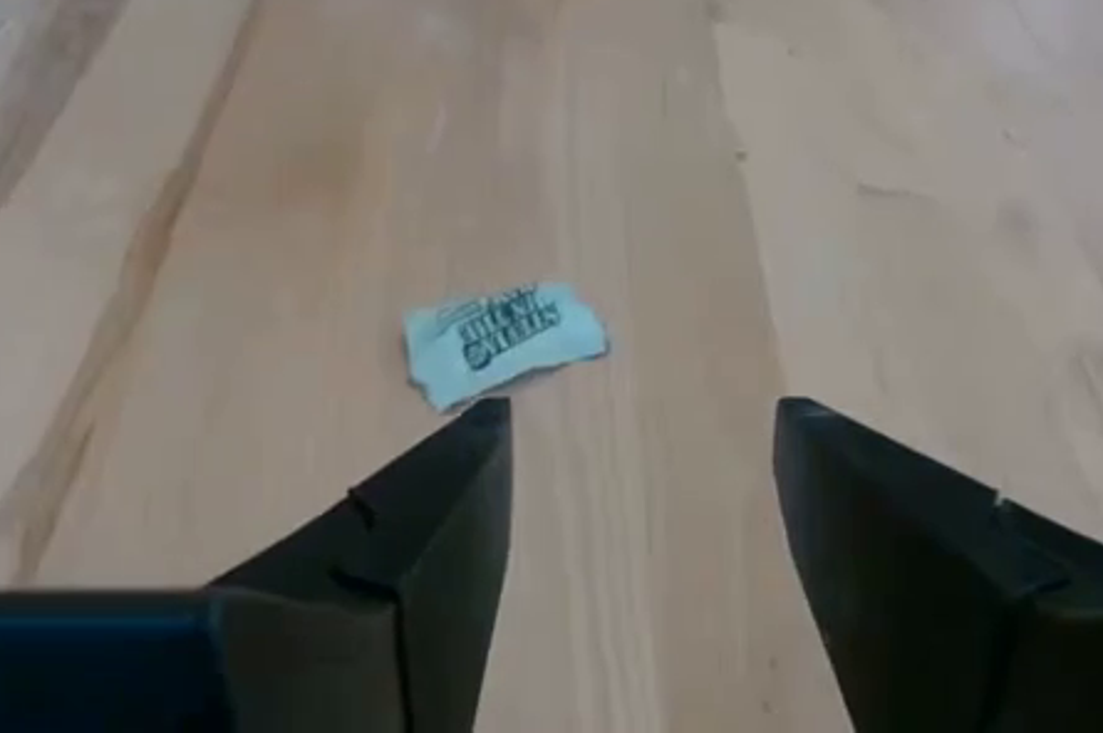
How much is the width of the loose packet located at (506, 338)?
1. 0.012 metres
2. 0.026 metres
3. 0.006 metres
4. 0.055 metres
2.
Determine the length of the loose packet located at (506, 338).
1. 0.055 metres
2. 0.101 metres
1.
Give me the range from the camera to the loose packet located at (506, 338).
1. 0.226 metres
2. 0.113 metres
1.
